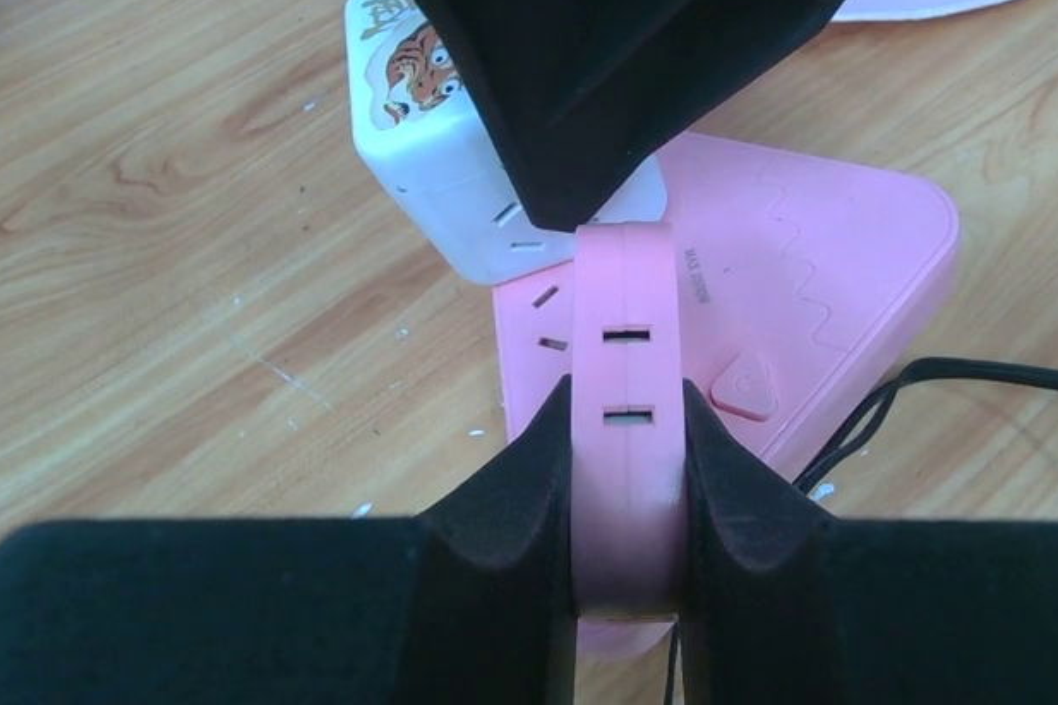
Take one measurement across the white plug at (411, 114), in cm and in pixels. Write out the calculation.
Physical span ≈ 6.8 cm
Edge pixels: (345, 13), (519, 276)
Apparent span = sqrt((519 - 345)^2 + (276 - 13)^2) = 315 px
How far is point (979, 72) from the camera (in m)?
0.26
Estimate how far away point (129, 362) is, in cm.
22.3
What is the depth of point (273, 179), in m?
0.25
